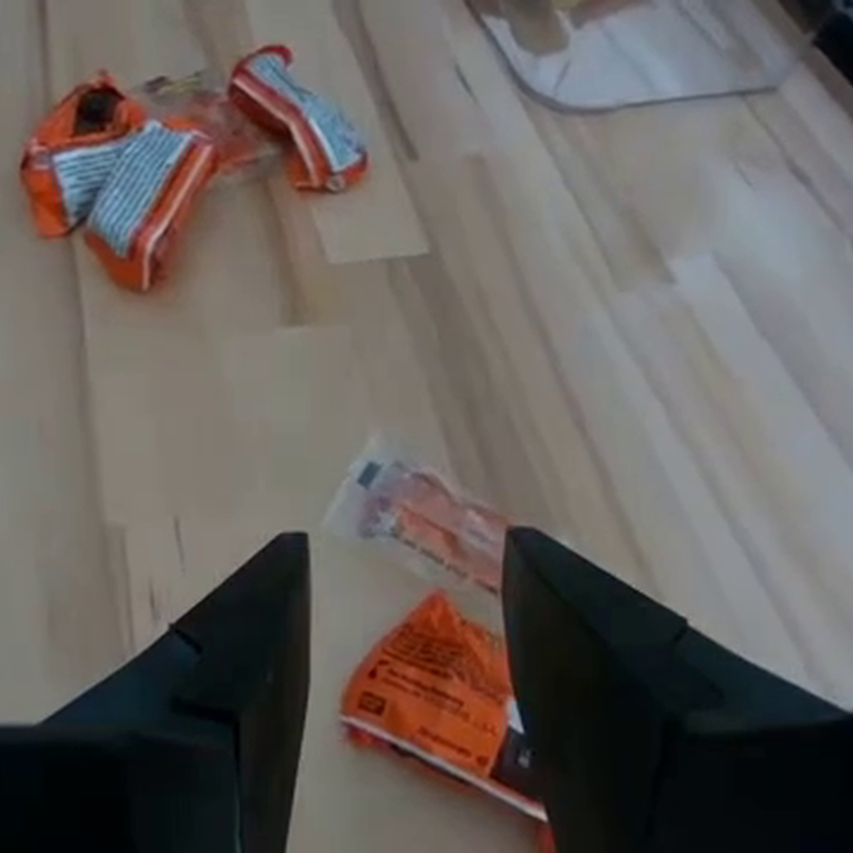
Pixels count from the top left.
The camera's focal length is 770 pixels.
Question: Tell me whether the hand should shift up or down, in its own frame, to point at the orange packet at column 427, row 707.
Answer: down

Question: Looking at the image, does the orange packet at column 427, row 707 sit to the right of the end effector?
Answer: yes

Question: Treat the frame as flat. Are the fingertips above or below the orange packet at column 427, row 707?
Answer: above

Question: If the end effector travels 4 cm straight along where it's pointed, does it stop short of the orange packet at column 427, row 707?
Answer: yes

